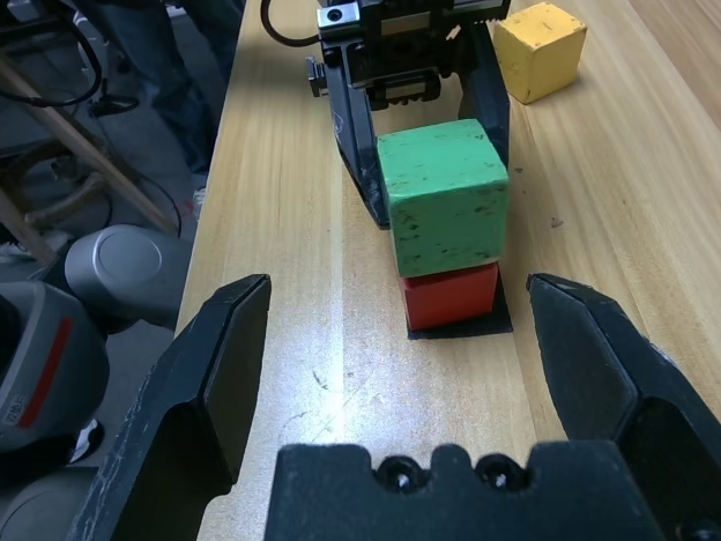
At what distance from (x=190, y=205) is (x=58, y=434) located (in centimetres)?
105.7

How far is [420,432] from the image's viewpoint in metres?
0.186

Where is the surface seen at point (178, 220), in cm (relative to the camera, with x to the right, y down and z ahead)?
(-52.5, -14.4, 130.6)

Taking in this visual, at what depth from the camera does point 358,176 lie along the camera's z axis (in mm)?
169

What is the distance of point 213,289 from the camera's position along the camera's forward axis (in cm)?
24.4

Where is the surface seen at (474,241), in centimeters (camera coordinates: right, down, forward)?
(4.0, -1.0, 16.0)

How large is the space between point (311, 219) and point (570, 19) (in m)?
0.191

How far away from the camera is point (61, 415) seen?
1.186 feet

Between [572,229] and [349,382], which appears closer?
[349,382]

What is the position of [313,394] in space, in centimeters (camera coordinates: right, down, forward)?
(-2.1, 5.6, 20.3)

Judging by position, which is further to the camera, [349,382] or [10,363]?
[10,363]

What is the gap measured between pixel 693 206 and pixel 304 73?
0.869ft

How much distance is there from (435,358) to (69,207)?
1.310m

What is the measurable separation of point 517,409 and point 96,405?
38.2 cm

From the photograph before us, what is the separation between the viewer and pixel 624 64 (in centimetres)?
29.4

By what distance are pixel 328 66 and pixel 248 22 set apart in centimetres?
26.6

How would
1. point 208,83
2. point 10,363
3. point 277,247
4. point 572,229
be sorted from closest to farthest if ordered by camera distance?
point 572,229 < point 277,247 < point 10,363 < point 208,83

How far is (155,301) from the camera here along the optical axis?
42.8 centimetres

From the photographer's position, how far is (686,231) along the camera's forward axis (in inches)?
8.61

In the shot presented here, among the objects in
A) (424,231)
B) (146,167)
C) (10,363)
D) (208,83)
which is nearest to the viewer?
(424,231)

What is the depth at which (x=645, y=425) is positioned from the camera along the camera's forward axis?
0.079 meters

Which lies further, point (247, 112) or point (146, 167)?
point (146, 167)

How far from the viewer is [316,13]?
39.2 cm
